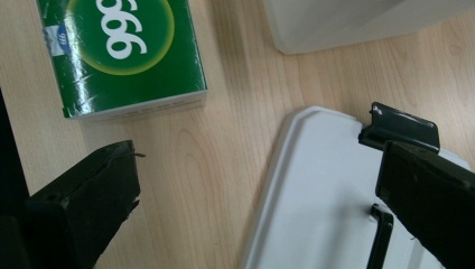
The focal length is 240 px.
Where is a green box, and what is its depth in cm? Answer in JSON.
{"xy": [121, 42], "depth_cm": 12.6}
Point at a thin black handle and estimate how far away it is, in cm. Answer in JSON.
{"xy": [384, 219], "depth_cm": 16.9}
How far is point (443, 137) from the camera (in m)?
0.243
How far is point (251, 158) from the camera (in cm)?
21.4
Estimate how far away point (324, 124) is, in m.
0.194
